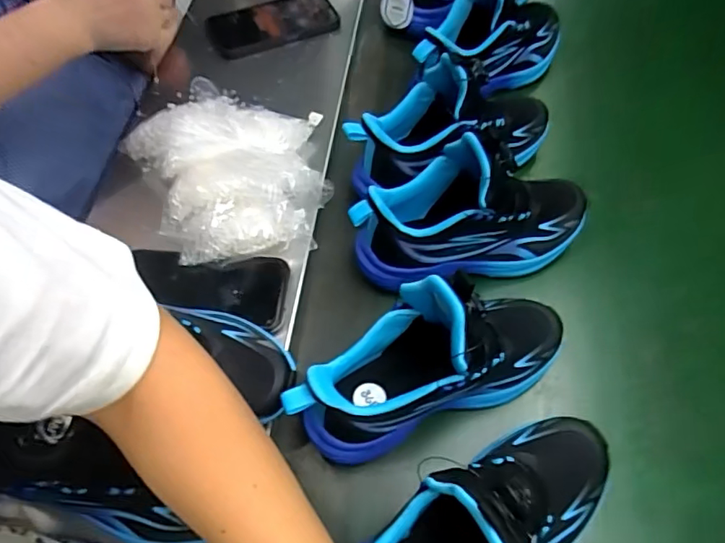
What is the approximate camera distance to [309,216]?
531 mm

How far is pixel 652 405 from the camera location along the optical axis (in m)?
0.49

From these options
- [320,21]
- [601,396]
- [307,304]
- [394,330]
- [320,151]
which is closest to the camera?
[394,330]

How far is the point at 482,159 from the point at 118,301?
294 mm

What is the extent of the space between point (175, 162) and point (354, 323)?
23.3 centimetres

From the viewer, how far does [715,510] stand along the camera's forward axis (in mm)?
435

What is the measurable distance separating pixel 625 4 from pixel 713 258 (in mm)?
714

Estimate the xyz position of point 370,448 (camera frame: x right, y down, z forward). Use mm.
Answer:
(6, 143, 431)

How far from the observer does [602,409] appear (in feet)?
1.59

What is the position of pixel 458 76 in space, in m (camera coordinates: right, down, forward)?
(0.089, -0.181, 0.501)

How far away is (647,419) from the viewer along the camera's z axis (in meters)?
0.48

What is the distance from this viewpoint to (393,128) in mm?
567

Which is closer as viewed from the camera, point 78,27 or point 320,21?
point 78,27

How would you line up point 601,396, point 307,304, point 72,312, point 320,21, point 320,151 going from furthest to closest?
point 320,21 > point 320,151 > point 307,304 > point 601,396 > point 72,312

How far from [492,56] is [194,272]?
0.41m

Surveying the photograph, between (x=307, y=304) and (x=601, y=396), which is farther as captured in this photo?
(x=307, y=304)

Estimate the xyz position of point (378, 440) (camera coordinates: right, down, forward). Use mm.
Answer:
(13, 136, 429)

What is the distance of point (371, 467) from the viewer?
46.0cm

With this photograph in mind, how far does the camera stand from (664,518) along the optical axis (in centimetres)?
43.4

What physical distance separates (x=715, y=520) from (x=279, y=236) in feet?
1.48

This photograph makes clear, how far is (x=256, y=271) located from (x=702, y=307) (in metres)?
0.44

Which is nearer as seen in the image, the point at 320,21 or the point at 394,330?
the point at 394,330

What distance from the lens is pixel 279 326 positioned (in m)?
0.50
